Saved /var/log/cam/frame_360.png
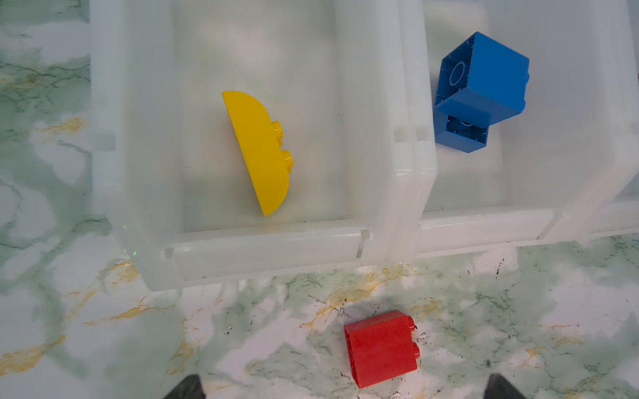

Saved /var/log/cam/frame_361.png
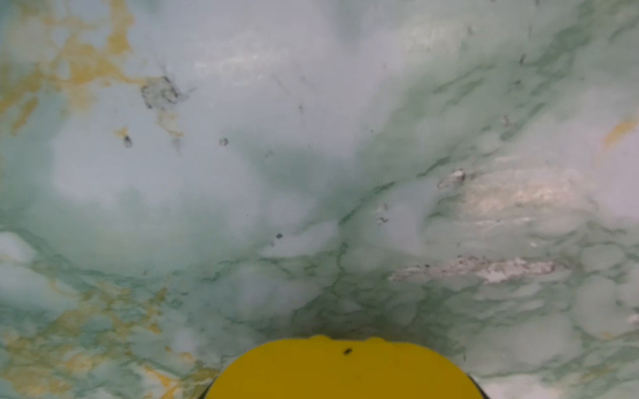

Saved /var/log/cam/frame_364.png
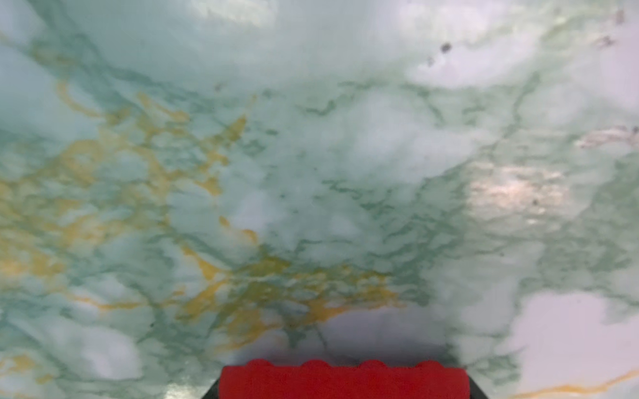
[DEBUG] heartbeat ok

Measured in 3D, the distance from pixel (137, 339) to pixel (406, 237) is 83 mm.
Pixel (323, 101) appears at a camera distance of 66 mm.
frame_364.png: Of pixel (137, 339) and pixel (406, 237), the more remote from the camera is pixel (137, 339).
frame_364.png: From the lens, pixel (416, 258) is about 79 mm away.
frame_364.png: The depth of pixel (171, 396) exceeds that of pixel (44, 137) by 33 mm.
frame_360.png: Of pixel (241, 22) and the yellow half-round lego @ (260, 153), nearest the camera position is the yellow half-round lego @ (260, 153).
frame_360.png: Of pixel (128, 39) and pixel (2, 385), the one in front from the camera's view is pixel (128, 39).
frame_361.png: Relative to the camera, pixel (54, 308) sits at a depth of 113 mm.
